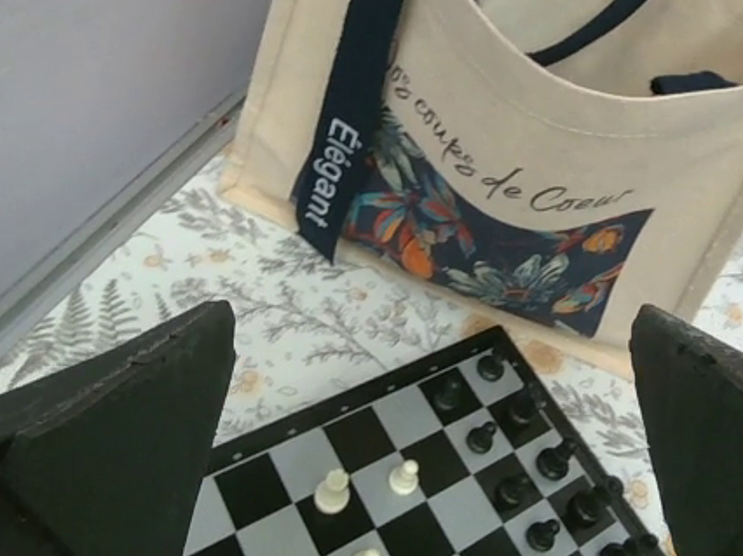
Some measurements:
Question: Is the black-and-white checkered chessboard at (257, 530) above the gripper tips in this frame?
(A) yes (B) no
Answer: B

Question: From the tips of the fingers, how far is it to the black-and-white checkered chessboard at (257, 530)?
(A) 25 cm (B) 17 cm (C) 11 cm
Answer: A

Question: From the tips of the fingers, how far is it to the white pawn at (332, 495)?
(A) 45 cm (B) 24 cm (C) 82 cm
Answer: B

